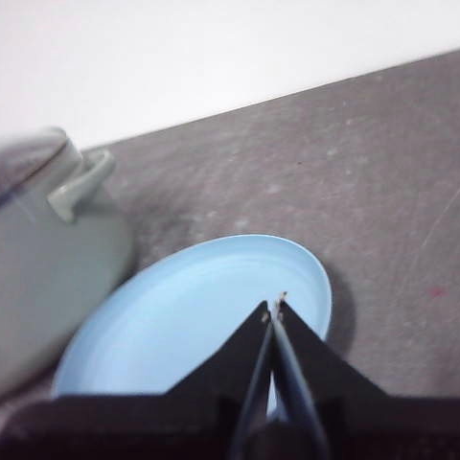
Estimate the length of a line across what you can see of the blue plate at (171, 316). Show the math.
True size: about 20.0 cm
Opposite edges: (62, 357), (324, 270)
Size in pixels = sqrt((324 - 62)^2 + (357 - 270)^2) = 276 px
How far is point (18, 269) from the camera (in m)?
0.303
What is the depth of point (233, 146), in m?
0.641
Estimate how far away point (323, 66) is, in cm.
73.3
